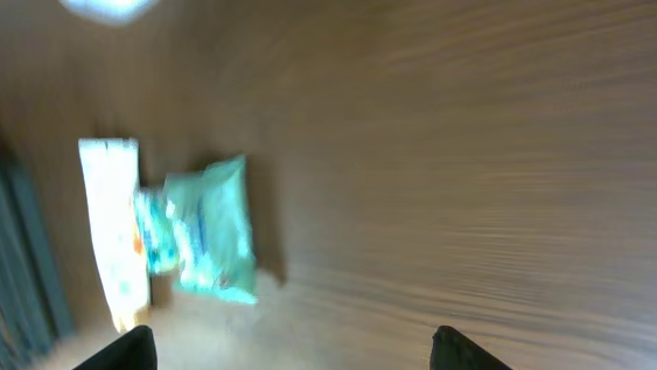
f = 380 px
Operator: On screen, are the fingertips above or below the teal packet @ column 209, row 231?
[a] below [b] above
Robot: a
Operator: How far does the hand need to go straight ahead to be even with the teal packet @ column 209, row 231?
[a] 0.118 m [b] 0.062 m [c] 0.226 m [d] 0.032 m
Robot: c
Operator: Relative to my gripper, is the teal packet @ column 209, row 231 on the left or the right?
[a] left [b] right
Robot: a
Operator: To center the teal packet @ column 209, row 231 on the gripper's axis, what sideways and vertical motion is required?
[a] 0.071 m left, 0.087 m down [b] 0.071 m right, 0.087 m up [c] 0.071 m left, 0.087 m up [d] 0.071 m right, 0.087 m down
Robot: a
